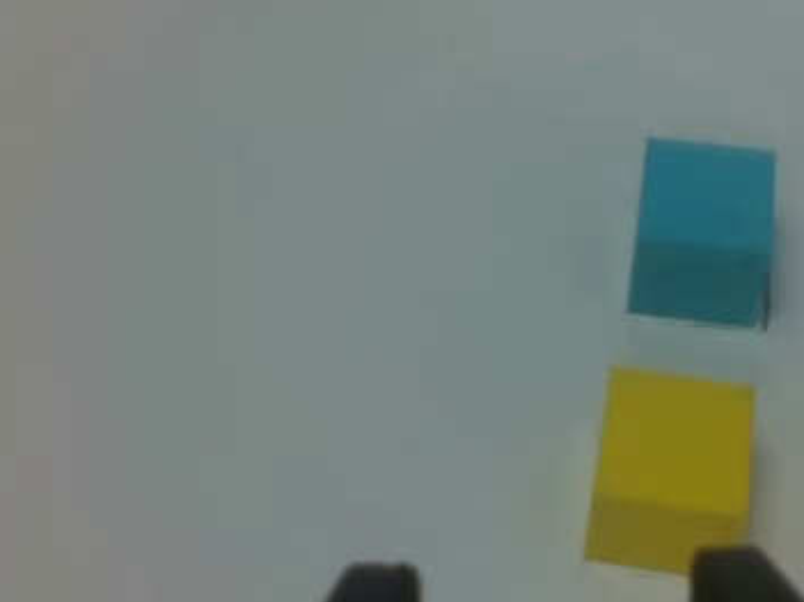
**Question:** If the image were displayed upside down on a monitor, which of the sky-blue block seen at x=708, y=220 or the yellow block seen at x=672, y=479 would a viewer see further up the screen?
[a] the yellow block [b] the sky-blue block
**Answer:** [a] the yellow block

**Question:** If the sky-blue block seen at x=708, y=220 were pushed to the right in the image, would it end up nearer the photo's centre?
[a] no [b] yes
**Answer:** [a] no

